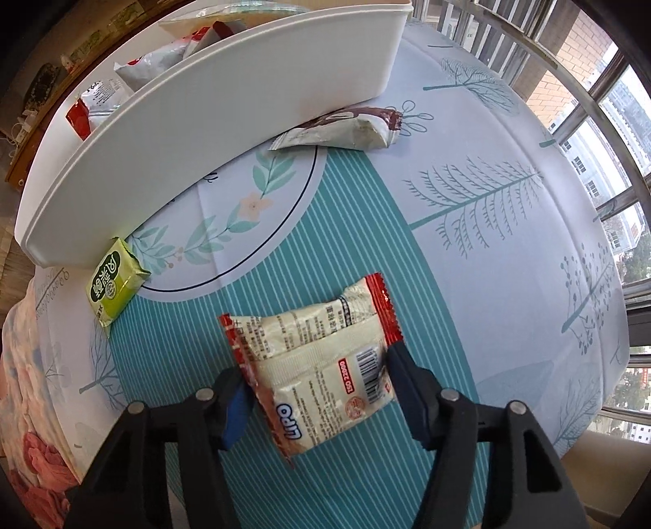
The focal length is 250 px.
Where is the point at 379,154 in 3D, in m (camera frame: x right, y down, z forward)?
(0.033, -0.078, 0.139)

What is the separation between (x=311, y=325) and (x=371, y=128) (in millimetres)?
111

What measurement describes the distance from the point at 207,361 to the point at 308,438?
0.070 m

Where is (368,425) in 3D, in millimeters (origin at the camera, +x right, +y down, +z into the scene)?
(22, 76, 113)

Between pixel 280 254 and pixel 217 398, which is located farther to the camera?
pixel 280 254

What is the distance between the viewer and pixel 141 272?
0.410 ft

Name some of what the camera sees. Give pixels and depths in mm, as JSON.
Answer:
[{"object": "green packet", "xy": [116, 282], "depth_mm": 118}, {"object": "brown-ended wrapper", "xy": [346, 130], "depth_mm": 125}, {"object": "Lipo packet", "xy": [322, 366], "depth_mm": 97}, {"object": "white bin", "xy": [228, 109], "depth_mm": 100}]

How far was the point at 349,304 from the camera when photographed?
0.351 feet

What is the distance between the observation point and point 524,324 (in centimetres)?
11.6

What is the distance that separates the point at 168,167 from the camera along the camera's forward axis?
11.1 centimetres

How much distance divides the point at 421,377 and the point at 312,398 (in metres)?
0.045

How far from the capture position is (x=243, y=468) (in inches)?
4.35

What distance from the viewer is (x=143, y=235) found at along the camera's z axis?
0.139 meters

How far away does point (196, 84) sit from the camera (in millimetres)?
73

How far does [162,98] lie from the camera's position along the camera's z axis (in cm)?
6.9

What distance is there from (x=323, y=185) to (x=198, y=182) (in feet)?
0.279

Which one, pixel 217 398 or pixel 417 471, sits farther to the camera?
pixel 417 471

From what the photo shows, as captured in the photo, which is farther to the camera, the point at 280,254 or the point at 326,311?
the point at 280,254
